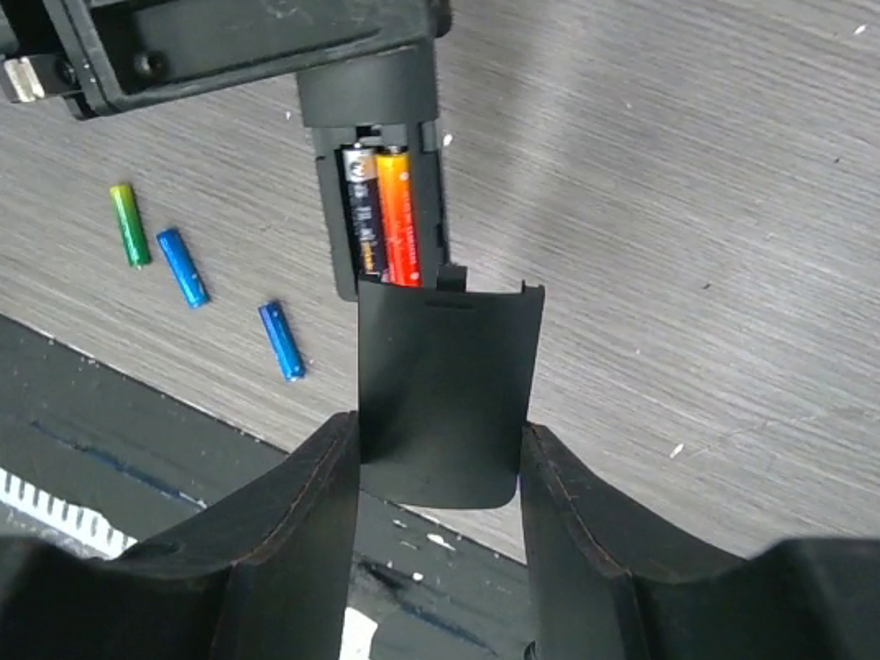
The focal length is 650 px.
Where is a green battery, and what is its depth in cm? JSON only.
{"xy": [133, 238], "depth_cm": 33.7}
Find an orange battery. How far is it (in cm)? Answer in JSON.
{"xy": [393, 163], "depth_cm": 18.1}
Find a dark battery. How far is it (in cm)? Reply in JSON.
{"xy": [360, 160], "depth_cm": 18.1}
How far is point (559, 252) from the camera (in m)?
0.301
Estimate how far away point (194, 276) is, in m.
0.339
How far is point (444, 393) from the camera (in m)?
0.139
